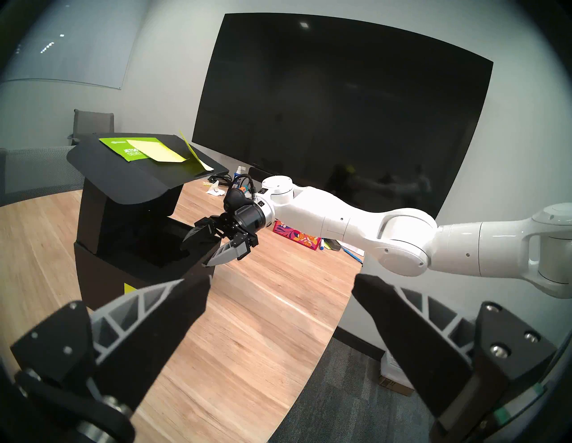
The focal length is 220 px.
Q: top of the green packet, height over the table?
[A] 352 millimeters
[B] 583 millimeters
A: A
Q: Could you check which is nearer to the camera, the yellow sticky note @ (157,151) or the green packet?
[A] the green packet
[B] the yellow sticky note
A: A
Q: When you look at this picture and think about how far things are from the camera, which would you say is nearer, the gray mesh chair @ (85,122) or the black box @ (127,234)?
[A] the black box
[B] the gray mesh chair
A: A
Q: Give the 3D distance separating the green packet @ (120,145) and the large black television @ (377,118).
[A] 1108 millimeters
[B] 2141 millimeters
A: A
